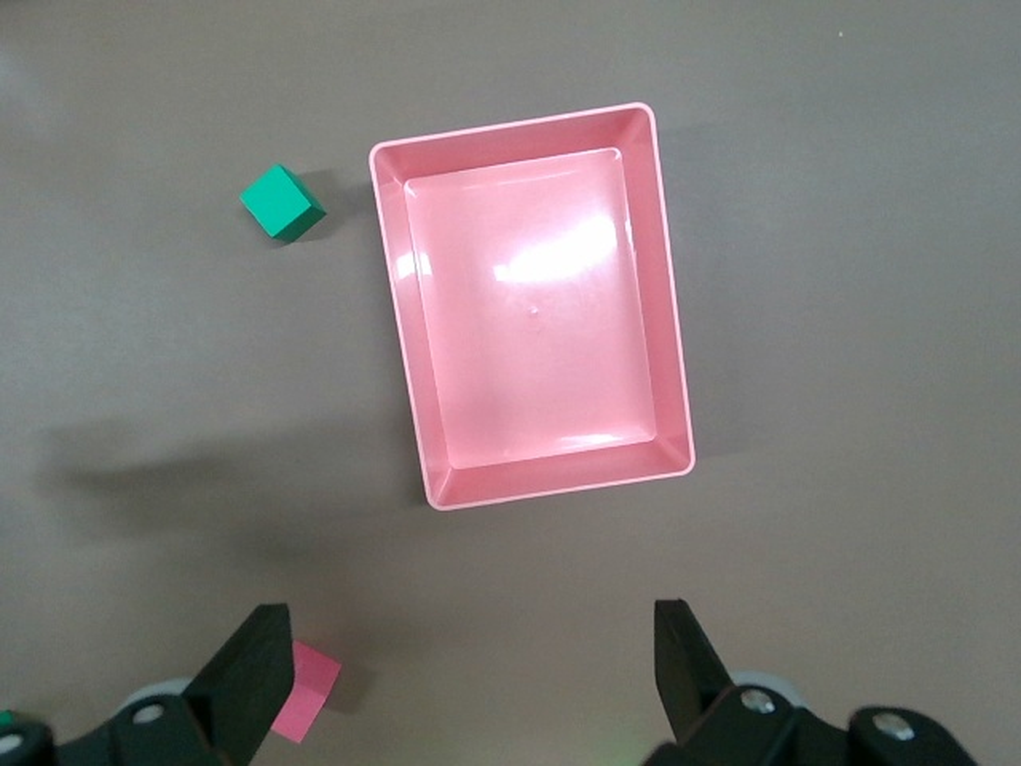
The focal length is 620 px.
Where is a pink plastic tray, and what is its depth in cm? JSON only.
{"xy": [527, 240], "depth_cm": 61.4}
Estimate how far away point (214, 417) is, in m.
0.64
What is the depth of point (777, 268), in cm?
61.7
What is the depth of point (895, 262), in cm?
61.6
